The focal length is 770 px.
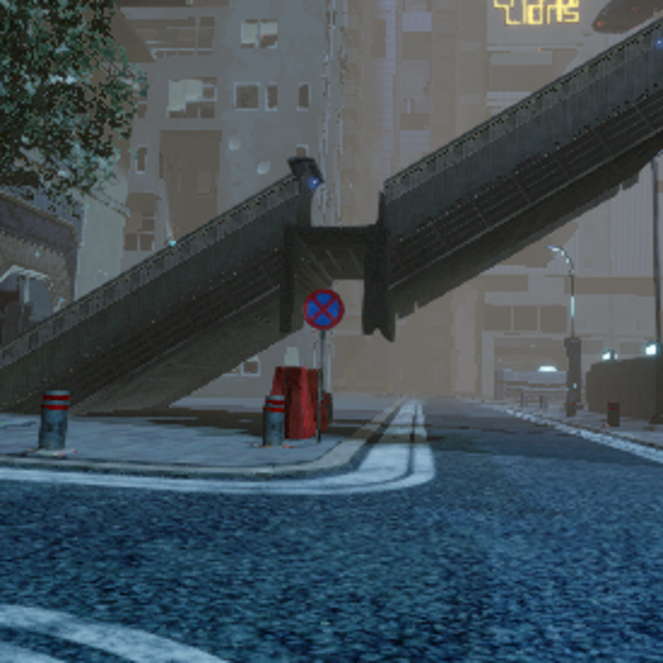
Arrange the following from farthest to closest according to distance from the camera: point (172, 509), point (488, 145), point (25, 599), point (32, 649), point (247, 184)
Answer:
point (247, 184), point (488, 145), point (172, 509), point (25, 599), point (32, 649)

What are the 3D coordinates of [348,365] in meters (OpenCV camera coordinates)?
(1.25, 2.45, 62.24)

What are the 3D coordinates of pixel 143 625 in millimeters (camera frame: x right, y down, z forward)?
(-605, 926, 2542)

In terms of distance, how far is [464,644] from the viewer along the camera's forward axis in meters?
2.52

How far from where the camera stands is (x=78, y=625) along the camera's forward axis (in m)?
2.51

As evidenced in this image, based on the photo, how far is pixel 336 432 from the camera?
37.7ft

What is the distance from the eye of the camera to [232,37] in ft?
114

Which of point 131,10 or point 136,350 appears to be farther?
point 131,10

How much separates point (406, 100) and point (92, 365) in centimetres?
6596

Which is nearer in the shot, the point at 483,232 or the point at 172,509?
the point at 172,509

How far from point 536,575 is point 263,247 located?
9.63 m

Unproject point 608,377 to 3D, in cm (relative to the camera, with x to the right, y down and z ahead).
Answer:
(1030, 158, 2932)

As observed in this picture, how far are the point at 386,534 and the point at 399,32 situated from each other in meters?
76.4

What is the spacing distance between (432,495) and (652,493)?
2.04 metres

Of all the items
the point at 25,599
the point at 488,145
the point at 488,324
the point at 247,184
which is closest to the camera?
the point at 25,599

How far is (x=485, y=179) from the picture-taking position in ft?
40.2

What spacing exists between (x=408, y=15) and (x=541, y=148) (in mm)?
68307

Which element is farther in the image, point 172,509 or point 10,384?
point 10,384

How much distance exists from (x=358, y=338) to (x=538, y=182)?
50.3m

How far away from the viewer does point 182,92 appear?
34.9 metres

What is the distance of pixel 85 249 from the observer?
23.1 m

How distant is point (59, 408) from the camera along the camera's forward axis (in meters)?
7.01

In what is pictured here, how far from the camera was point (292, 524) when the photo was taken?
14.4 feet
